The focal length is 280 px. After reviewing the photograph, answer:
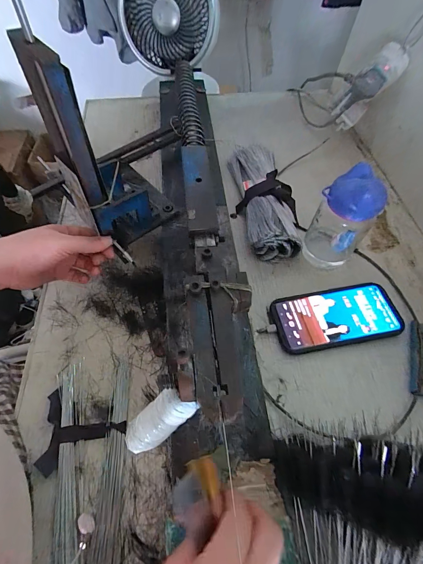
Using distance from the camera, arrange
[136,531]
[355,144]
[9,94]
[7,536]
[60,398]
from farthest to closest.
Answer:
[9,94]
[355,144]
[60,398]
[136,531]
[7,536]

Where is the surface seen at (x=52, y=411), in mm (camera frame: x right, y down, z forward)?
(-185, 151, 319)

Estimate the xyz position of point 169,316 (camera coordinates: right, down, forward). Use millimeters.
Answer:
(-52, 43, 343)

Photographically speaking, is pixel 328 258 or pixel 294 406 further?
pixel 328 258

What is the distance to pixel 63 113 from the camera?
0.25m

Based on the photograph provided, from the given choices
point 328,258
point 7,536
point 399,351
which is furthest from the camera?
point 328,258

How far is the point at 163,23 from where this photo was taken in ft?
2.12

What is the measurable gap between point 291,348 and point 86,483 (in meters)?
0.27

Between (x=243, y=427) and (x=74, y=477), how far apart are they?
0.19 meters

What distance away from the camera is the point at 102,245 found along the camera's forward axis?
1.133ft

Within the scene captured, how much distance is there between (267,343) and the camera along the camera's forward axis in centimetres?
36.7

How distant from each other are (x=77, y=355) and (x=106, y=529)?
186 mm

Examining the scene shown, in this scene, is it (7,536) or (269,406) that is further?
(269,406)

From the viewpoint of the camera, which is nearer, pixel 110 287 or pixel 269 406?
pixel 269 406

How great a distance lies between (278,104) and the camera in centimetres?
64.0

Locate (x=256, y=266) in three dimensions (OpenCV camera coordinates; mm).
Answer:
(69, -23, 433)

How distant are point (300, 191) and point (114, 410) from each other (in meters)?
0.48

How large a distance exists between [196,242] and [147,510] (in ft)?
0.89

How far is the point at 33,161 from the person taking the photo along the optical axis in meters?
1.24

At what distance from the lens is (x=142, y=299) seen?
15.77 inches

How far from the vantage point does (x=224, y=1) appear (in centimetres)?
96.5

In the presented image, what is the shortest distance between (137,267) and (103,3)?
97.0cm

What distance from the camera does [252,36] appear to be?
109.4 centimetres
